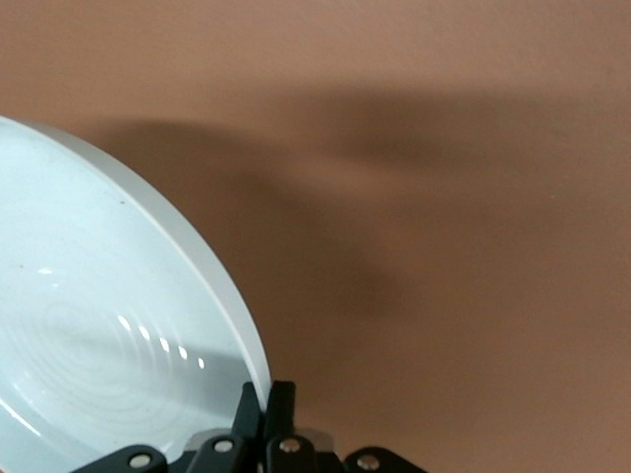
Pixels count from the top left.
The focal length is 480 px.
Query: I want to know how far the plate at x=67, y=311 is from the camera. Round it.
Result: About 17 cm.
Query: The surface at x=300, y=329 is how far from the camera? Round it.
Result: About 28 cm.
Query: How far back from the lens is the surface at x=369, y=138? Round it.
Result: About 23 cm.
Query: Range to the surface at x=90, y=280? Round it.
Result: About 16 cm.
